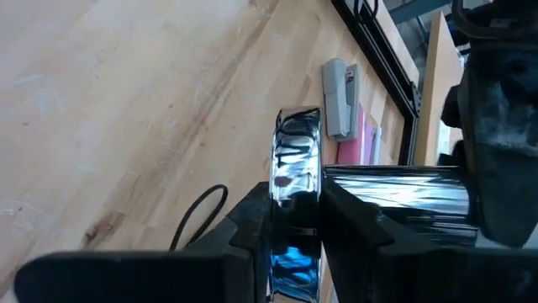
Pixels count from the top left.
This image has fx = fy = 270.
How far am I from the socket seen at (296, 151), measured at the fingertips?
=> Close to 2.4 cm.
